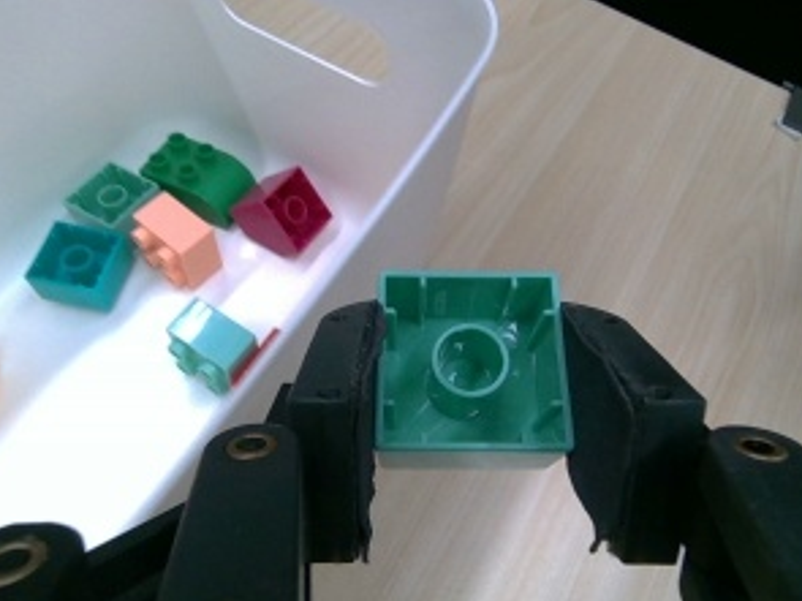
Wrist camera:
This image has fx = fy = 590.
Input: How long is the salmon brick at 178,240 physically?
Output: Looks like 4.3 centimeters.
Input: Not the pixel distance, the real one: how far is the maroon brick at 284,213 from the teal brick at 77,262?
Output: Roughly 9.6 centimeters.
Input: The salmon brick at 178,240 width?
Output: The salmon brick at 178,240: about 3.0 centimeters.
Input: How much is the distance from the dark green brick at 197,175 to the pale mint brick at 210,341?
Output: Roughly 9.8 centimeters.
